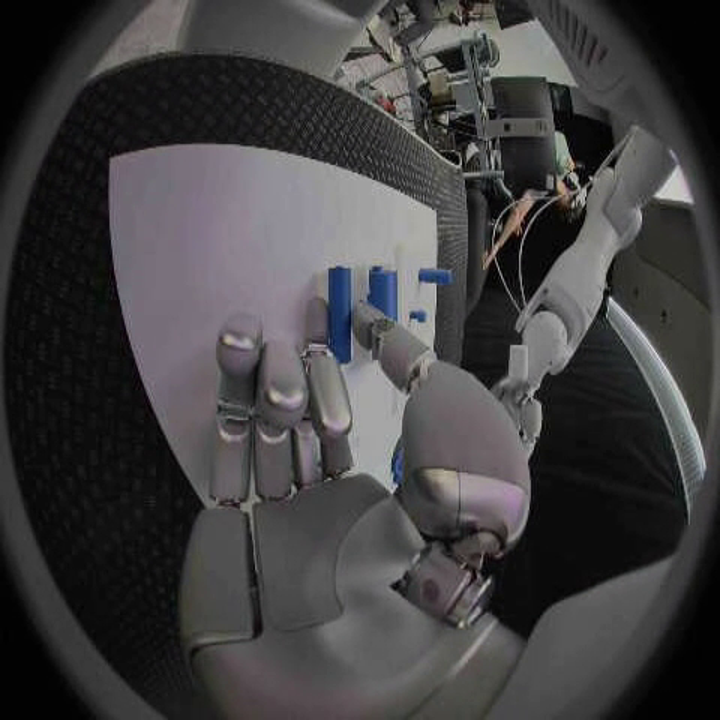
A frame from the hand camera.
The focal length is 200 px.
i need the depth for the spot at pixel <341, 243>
Maybe 141 millimetres.
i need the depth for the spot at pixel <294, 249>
Maybe 114 millimetres.
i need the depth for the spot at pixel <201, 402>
Maybe 87 millimetres.
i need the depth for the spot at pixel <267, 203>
Maybe 95 millimetres.
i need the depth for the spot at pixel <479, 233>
Maybe 1029 millimetres.
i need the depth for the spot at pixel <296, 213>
Maybe 109 millimetres.
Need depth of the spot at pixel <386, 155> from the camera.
It's 171 millimetres away.
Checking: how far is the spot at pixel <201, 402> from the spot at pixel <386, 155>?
I get 238 millimetres.
